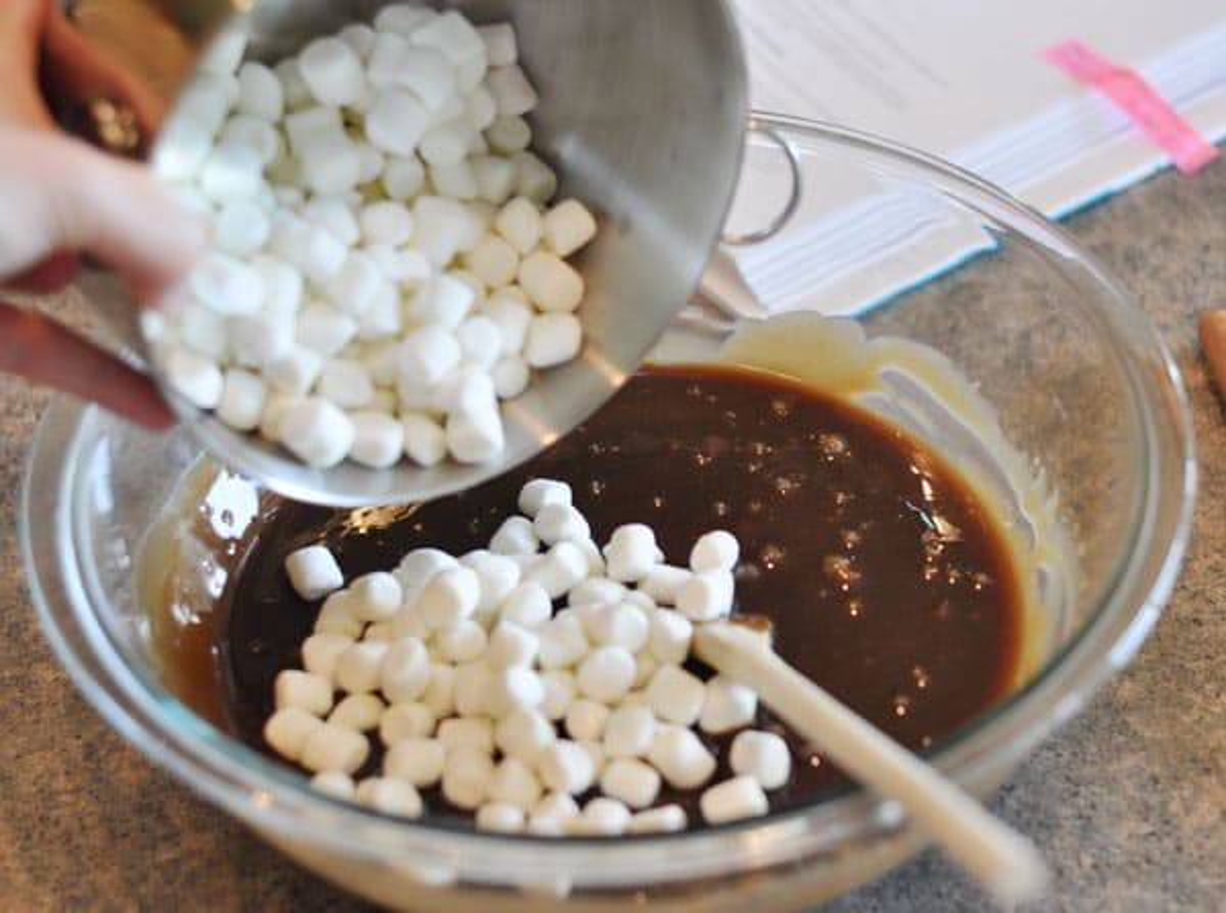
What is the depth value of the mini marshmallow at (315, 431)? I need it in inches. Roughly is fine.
approx. 18 inches

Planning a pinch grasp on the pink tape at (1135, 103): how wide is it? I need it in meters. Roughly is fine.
approx. 0.01 meters

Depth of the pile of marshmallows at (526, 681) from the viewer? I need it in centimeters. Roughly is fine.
approx. 47 centimeters

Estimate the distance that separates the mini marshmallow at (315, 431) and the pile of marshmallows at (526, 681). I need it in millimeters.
approx. 66 millimeters

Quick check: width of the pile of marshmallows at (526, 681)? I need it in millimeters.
approx. 97 millimeters

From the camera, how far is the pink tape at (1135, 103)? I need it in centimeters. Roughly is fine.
approx. 66 centimeters

